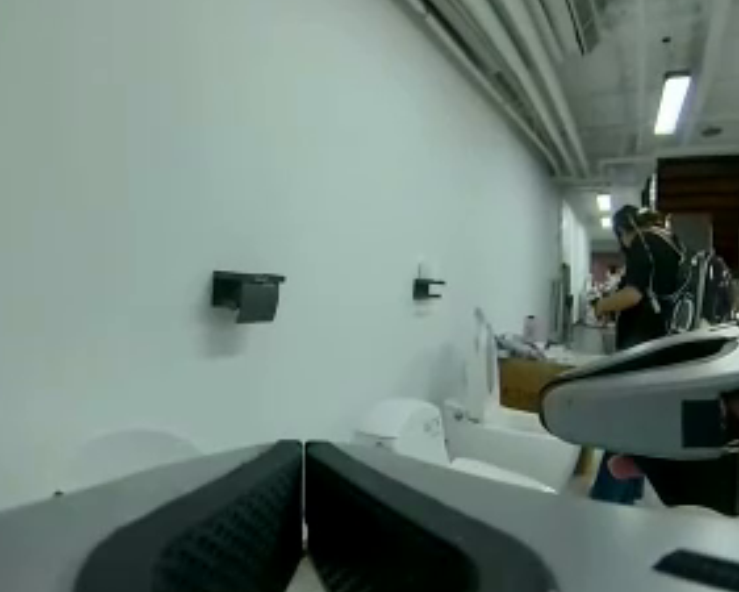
camera range to the spot at column 209, row 390: 1.0 m.
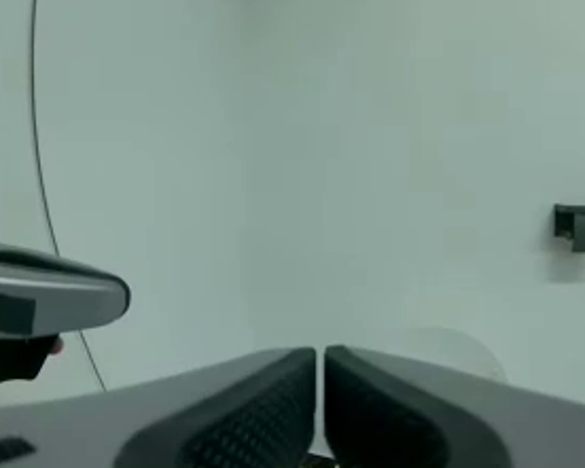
camera range to the spot at column 240, row 303: 1.2 m.
